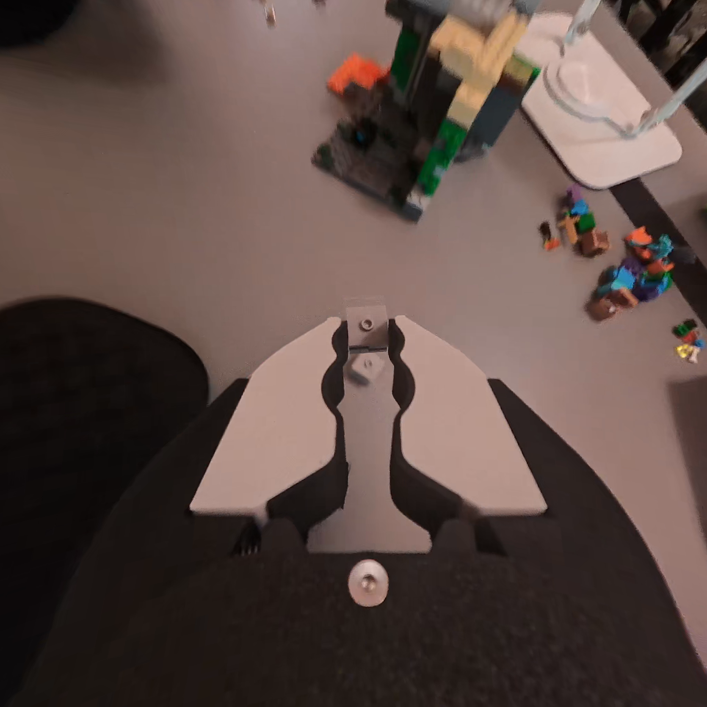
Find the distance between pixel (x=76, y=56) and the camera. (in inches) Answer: approximately 10 inches
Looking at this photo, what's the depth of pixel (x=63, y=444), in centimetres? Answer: approximately 17 centimetres
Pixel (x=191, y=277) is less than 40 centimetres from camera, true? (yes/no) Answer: yes
